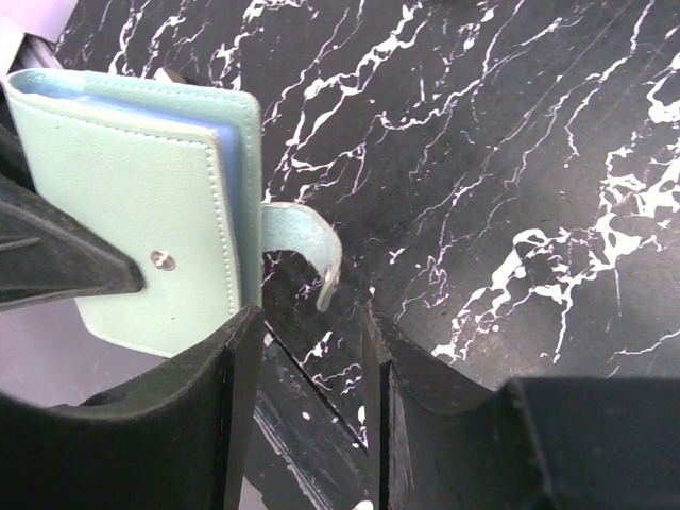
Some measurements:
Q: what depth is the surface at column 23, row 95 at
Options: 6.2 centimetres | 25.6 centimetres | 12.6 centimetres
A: 12.6 centimetres
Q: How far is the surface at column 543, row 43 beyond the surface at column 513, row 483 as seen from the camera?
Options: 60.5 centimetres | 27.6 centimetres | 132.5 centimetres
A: 27.6 centimetres
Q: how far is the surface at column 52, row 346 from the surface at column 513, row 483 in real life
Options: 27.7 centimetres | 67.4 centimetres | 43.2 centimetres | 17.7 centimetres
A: 67.4 centimetres
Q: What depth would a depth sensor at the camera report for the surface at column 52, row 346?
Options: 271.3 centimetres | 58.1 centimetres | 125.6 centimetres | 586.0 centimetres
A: 58.1 centimetres
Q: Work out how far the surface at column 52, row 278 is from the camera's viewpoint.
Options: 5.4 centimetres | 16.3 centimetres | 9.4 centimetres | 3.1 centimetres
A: 16.3 centimetres
